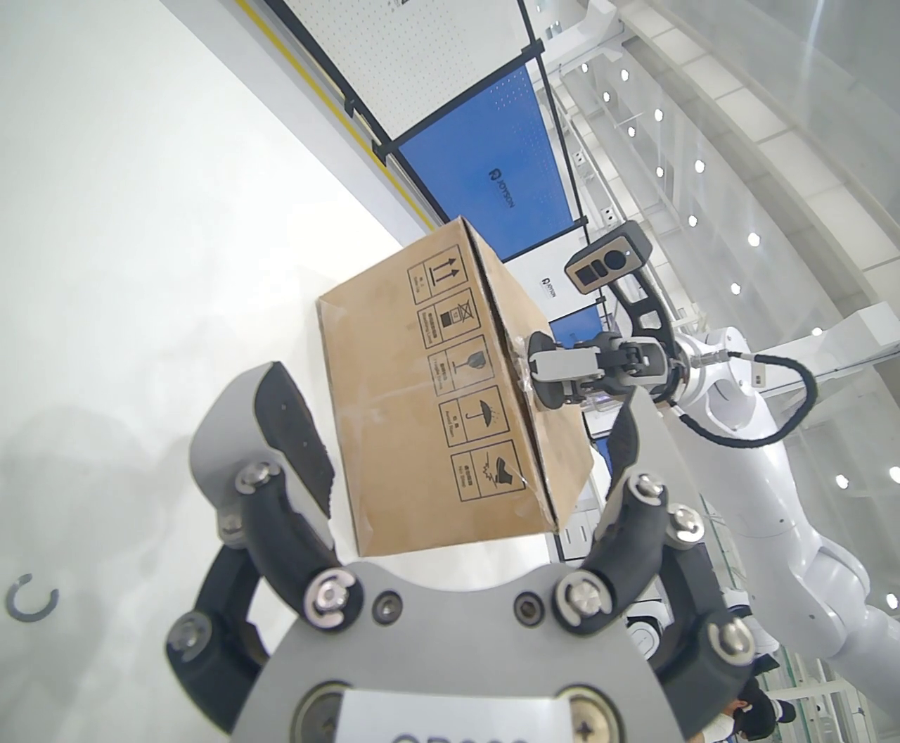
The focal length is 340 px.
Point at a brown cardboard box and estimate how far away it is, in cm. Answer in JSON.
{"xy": [451, 455], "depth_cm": 24.7}
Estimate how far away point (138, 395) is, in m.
0.174
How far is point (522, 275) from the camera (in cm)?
348.9
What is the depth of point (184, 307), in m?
0.210
